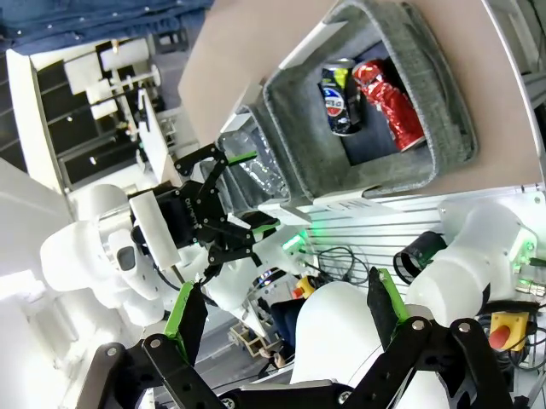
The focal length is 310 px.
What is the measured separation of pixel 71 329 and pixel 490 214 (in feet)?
12.513

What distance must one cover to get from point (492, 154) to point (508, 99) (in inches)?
2.90

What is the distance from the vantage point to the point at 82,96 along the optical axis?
4.379 meters

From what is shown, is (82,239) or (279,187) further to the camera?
(279,187)

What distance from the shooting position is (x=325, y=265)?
42.71 inches

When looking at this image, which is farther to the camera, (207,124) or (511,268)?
(207,124)

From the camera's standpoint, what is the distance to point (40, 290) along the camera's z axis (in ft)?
8.440

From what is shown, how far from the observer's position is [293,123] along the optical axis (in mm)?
537

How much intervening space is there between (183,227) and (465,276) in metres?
0.373

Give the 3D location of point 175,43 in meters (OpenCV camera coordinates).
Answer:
(-1.208, -2.092, 3.372)

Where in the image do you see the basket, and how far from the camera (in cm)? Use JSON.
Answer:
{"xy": [443, 94], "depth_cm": 29.0}

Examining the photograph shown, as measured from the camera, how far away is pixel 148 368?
9.2 centimetres

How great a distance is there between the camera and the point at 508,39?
0.756 ft

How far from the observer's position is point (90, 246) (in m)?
0.351

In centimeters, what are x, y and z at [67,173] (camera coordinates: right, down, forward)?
(-404.0, -74.0, 521.9)

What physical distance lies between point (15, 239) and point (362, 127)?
11.696ft

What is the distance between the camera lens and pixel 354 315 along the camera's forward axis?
1.134 ft

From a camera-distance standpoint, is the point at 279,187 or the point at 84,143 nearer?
the point at 279,187
